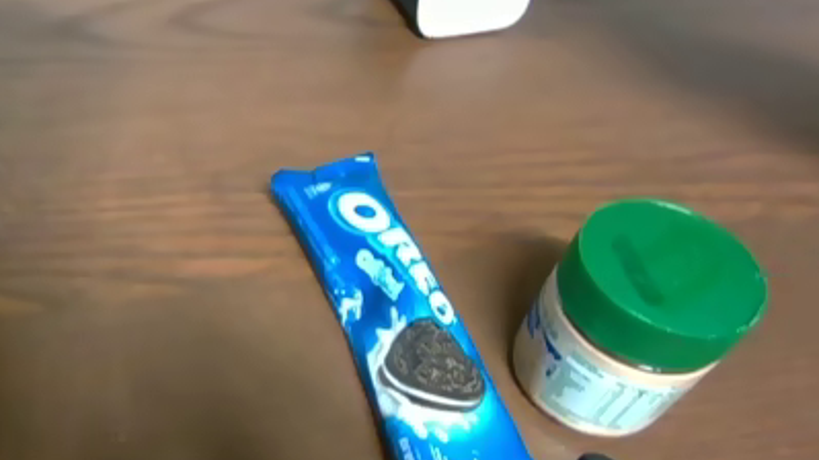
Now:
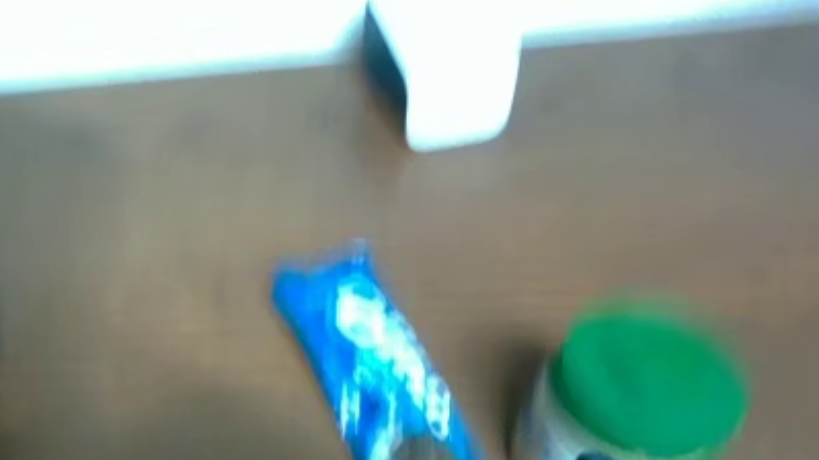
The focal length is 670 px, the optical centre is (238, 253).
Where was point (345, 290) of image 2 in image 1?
[348, 186]
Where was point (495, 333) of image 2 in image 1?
[503, 231]
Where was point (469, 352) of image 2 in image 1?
[473, 246]
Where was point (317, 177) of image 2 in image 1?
[321, 67]
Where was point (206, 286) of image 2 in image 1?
[203, 180]
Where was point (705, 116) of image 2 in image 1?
[737, 6]
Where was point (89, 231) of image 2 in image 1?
[80, 122]
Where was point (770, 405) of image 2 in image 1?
[781, 306]
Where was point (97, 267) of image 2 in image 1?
[89, 160]
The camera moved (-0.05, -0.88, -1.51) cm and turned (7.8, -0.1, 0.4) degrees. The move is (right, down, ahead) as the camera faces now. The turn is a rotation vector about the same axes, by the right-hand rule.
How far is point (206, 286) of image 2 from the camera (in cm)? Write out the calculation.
Match in image 1: (203, 180)
Lens distortion: small
Corrected for the turn = (203, 180) rotated by (-7.8, 0.1, -0.4) degrees = (204, 272)
Parallax in y = 272 − 286 = -14 px
Pixels from centre = 272 − 253 = 19 px
Depth = (focal length × move down − pixels from centre × move ahead) / parallax = (670 × (-0.88) − 19 × (-1.51)) / (-14) = (-589.6 − (-28.69)) / (-14) = -560.91 / (-14) = 40.1 cm
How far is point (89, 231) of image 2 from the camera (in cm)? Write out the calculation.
Match in image 1: (80, 122)
Lens distortion: small
Corrected for the turn = (80, 122) rotated by (-7.8, 0.1, -0.4) degrees = (83, 216)
Parallax in y = 216 − 231 = -15 px
Pixels from centre = 216 − 253 = -37 px
Depth = (focal length × move down − pixels from centre × move ahead) / parallax = (670 × (-0.88) − (-37) × (-1.51)) / (-15) = (-589.6 − 55.87) / (-15) = -645.47 / (-15) = 43.0 cm
